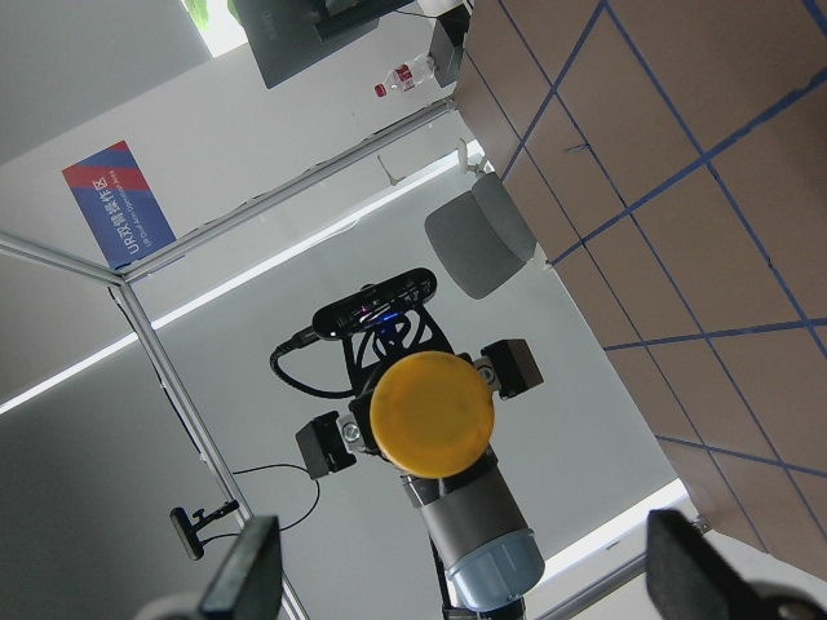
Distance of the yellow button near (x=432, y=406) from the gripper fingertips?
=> The straight-line distance between the gripper tips and the yellow button near (x=432, y=406) is 4.1 centimetres.
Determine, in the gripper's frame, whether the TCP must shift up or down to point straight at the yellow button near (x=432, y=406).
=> In the gripper's frame, pointing straight at the yellow button near (x=432, y=406) requires the gripper to move up.
